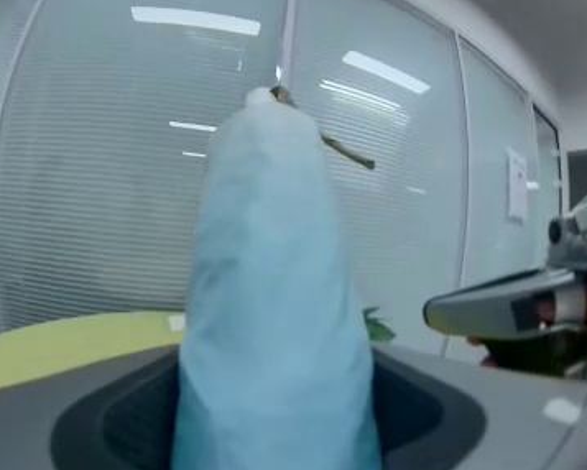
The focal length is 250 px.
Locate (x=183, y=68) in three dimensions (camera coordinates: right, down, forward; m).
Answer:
(-0.387, -0.604, 0.728)

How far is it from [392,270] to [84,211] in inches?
49.03

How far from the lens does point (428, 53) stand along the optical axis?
1.118 metres

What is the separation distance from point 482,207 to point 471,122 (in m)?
0.513

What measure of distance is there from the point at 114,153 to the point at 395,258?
3.941ft

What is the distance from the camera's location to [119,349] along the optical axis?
467 millimetres

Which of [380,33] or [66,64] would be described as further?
[380,33]

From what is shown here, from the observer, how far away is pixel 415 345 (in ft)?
3.935

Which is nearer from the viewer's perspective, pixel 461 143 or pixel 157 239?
pixel 157 239

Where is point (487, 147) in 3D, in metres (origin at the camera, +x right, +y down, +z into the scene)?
(1.241, -0.535, 1.326)

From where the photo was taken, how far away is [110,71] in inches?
25.07

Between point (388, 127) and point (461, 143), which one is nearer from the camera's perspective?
point (388, 127)

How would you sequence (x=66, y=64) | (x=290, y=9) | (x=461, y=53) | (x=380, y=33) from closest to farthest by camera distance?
(x=66, y=64), (x=290, y=9), (x=380, y=33), (x=461, y=53)

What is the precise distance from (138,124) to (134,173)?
0.175m

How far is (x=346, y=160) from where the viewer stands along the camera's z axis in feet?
3.194

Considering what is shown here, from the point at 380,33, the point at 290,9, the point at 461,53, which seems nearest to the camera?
the point at 290,9

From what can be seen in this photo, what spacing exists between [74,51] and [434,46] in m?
1.791

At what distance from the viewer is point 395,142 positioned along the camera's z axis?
1.056m

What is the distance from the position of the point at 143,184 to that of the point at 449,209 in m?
1.406

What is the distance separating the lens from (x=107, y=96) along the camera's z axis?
64.6cm

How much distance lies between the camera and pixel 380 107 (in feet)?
3.338

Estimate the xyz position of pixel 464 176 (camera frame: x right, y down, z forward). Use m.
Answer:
(0.961, -0.313, 1.240)

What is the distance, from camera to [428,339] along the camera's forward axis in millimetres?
1231
